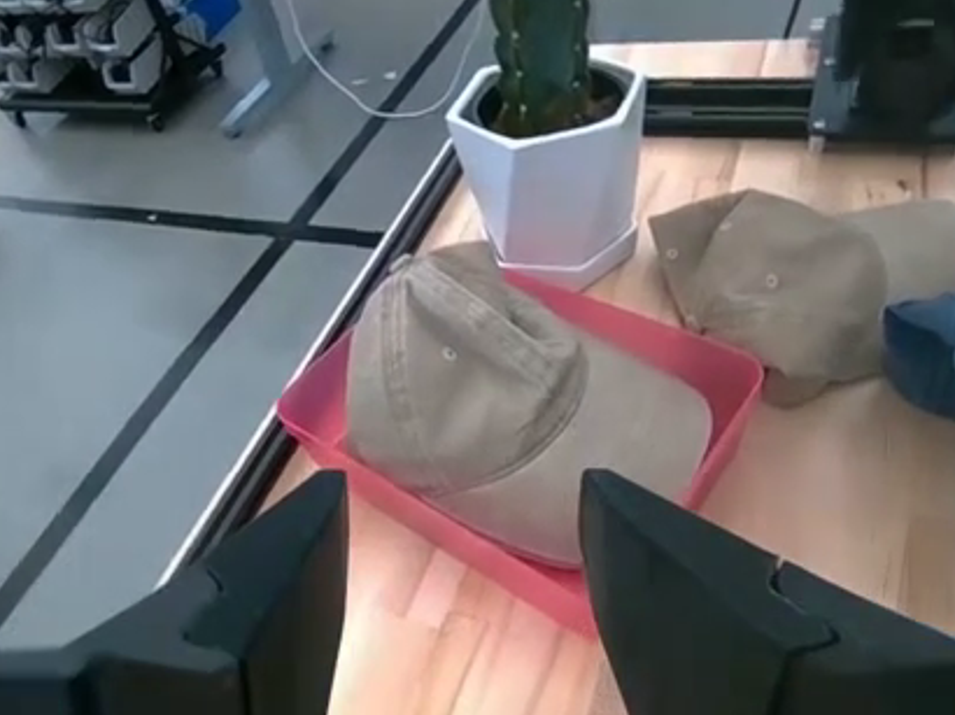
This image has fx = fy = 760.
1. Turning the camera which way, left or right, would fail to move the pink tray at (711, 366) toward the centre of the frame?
Left
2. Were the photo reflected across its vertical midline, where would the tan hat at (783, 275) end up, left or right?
Left
